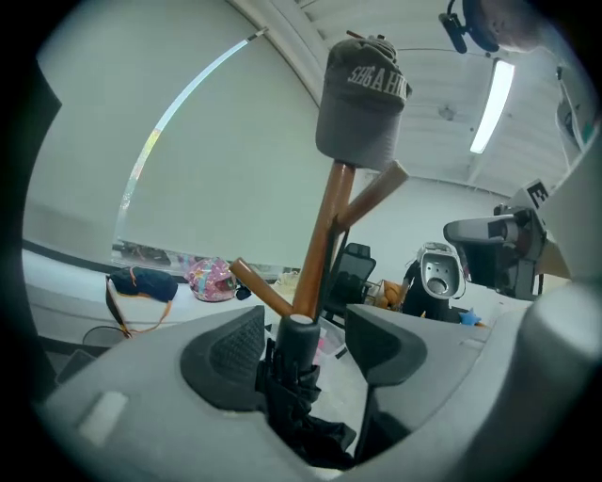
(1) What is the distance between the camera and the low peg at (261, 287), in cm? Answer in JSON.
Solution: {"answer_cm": 14.1}
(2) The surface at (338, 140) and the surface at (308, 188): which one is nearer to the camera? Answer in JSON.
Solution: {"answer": "surface at (338, 140)"}
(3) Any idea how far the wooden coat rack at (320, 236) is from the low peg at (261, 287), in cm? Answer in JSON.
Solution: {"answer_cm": 8.4}
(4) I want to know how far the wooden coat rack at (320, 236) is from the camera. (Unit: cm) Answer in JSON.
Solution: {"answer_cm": 15.8}
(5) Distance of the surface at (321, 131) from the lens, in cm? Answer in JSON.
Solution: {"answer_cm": 17.3}
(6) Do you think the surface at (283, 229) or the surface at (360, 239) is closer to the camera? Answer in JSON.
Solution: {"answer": "surface at (283, 229)"}
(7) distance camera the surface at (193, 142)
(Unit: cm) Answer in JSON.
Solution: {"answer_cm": 60.0}
